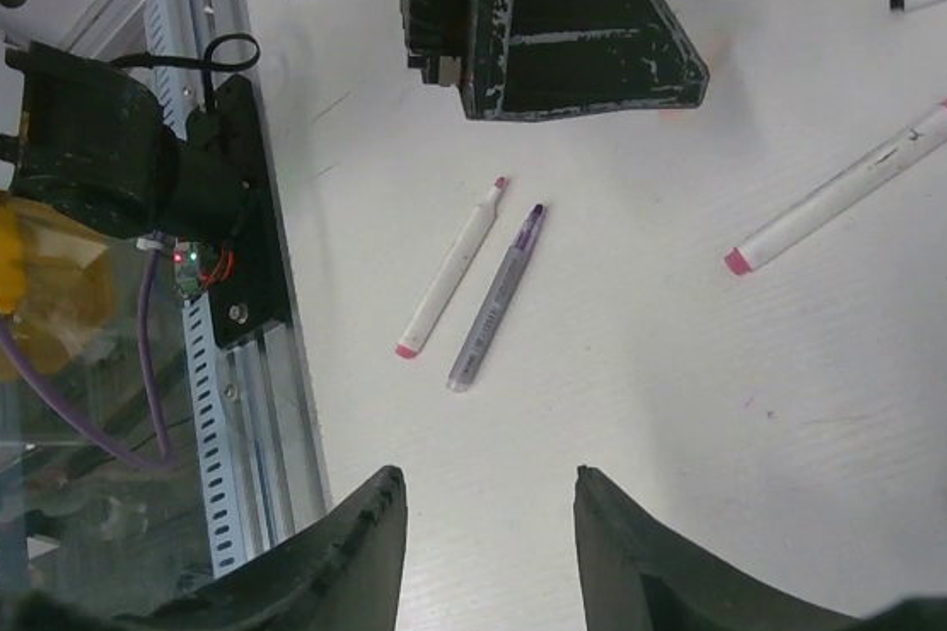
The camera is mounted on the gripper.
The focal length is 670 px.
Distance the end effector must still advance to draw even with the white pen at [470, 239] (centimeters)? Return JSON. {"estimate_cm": 21.0}
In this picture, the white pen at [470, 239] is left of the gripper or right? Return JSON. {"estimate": "left"}
